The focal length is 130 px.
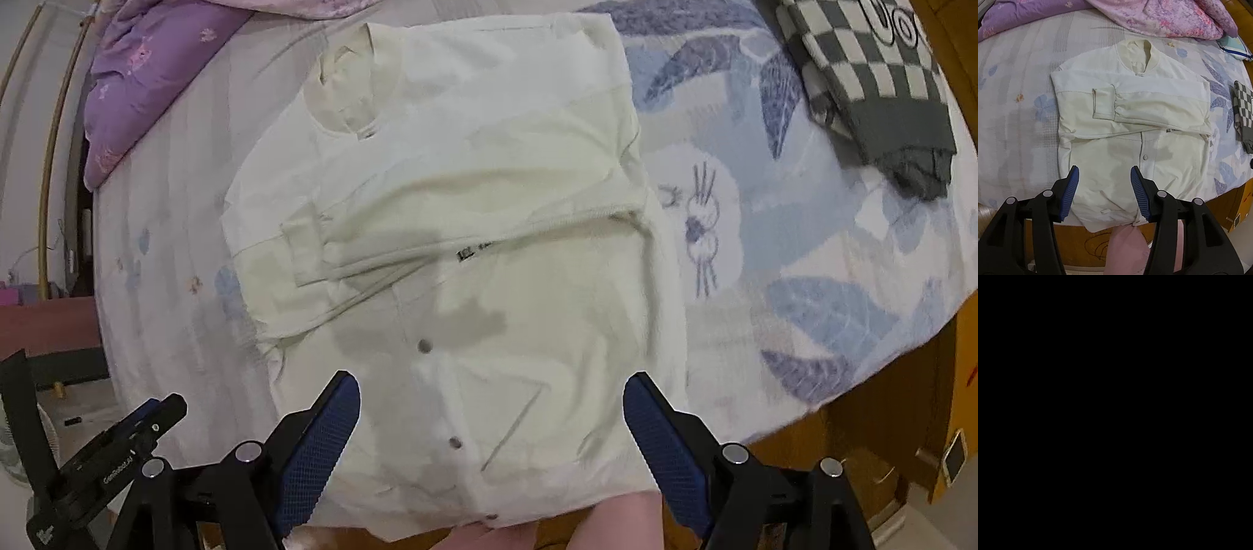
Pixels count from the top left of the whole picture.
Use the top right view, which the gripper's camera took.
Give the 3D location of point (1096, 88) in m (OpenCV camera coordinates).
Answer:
(-0.058, -0.150, 0.374)

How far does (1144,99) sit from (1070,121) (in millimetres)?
234

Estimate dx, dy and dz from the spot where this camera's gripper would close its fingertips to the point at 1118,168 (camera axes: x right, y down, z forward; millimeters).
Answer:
(20, 58, 244)

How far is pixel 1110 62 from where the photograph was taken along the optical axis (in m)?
0.39

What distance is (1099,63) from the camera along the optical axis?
0.39 metres

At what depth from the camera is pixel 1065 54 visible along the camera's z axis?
38.2 cm

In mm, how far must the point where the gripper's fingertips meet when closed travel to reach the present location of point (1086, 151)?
244

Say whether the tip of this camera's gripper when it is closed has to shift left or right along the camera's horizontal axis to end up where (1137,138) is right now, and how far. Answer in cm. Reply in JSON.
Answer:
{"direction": "right", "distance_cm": 7.7}

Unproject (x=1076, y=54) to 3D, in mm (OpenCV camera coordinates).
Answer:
(-136, -303, 386)

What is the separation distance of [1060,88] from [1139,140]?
294mm

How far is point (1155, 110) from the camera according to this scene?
390mm

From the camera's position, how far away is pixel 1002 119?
0.34 metres

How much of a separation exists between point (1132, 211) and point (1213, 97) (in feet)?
1.92

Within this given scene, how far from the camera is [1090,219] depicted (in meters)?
0.36

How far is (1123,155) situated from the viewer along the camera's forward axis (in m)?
0.38

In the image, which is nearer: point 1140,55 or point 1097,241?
point 1140,55

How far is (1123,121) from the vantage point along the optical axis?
1.237 feet

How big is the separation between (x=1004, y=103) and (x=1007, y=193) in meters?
0.35

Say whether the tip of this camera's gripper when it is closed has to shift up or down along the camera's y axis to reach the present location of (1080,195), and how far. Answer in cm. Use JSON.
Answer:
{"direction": "down", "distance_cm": 14.1}

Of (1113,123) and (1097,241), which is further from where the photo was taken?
(1097,241)

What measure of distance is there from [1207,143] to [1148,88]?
31.6cm

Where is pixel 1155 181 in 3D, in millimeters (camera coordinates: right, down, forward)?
(130, 142, 387)

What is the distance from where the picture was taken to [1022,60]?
0.36m

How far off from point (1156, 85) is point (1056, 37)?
17.89 inches
